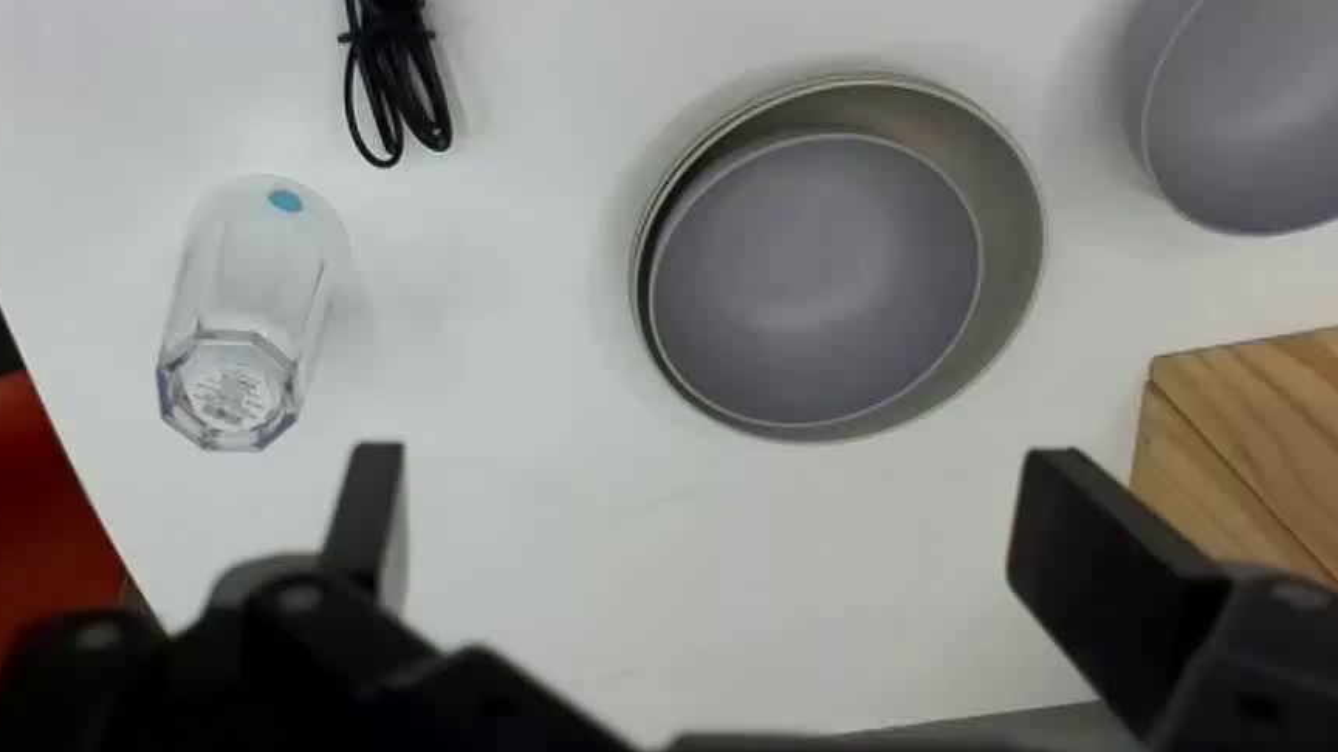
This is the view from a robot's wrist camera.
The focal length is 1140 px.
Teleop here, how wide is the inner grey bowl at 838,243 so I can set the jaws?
21.1 cm
